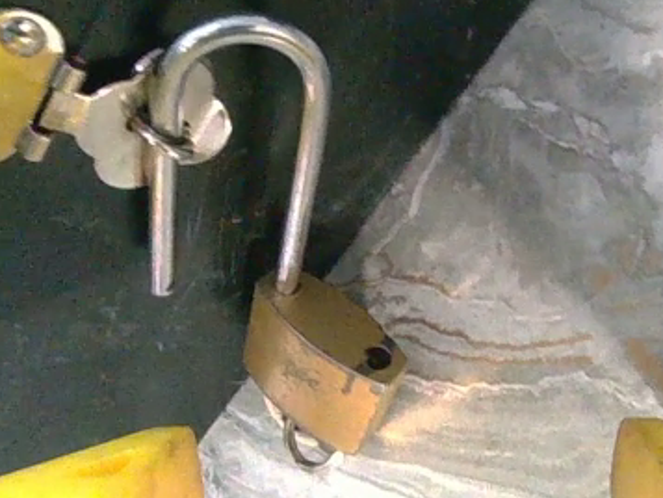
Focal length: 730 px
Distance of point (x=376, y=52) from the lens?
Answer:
Point (x=376, y=52) sits about 4.5 inches away.
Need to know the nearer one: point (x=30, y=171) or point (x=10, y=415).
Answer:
Point (x=30, y=171) is nearer the lens.
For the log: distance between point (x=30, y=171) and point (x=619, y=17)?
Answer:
Straight line: 3.6 inches.
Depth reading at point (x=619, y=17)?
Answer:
It's roughly 4.4 inches from the lens.
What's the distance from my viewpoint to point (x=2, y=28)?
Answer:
3.3 inches or so.
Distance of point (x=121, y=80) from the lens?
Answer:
The depth is 3.7 inches.
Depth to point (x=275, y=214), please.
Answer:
Somewhere near 5.3 inches.
